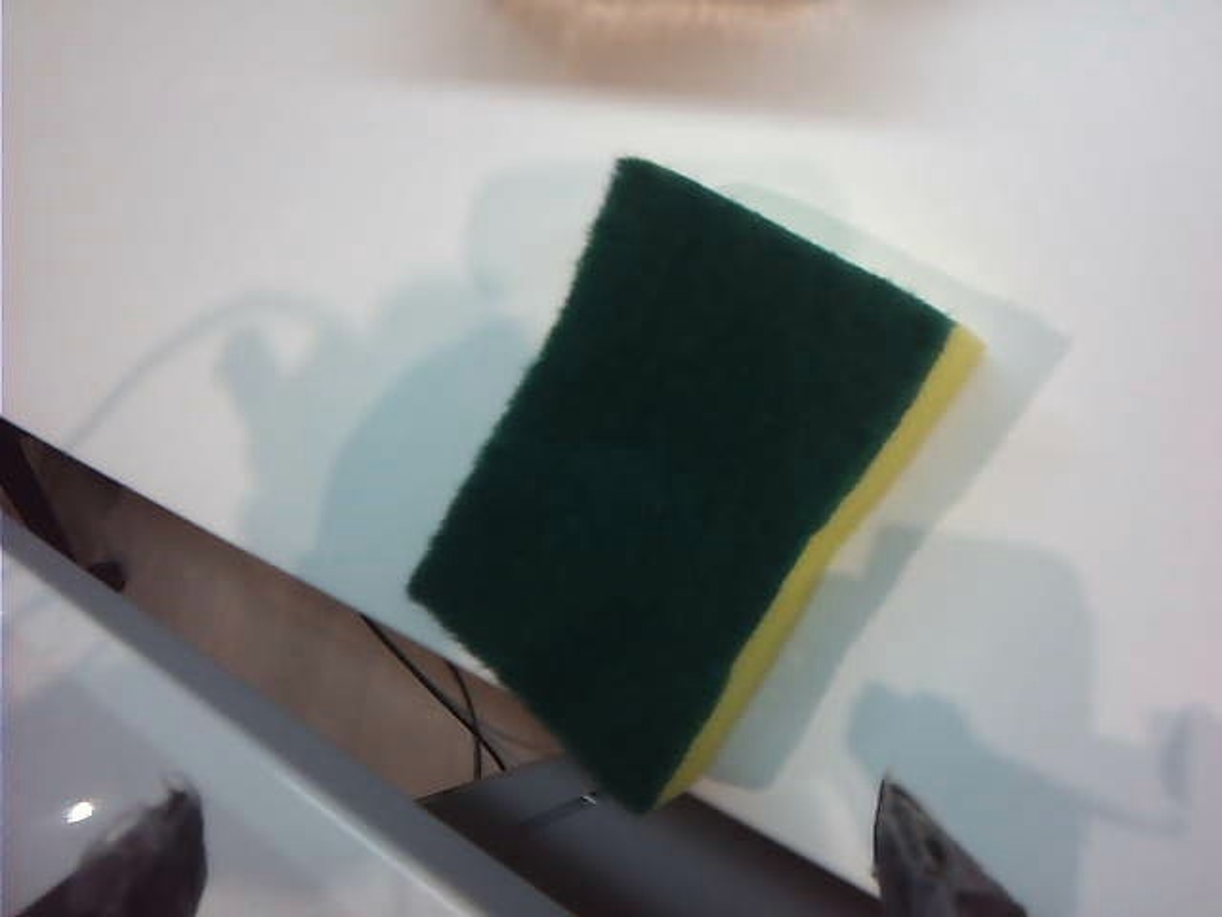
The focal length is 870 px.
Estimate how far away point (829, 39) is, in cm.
17.1
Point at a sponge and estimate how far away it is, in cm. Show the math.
Location: (732, 386)
Edges: (513, 688), (810, 243)
Size in pixels = sqrt((810 - 513)^2 + (688 - 243)^2) = 535 px
Actual size: about 10.1 cm
Depth = focal length * actual size / size in pixels = 870 * 10.1 / 535 = 16.4 cm
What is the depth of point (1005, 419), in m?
0.154
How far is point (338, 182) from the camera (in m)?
0.243
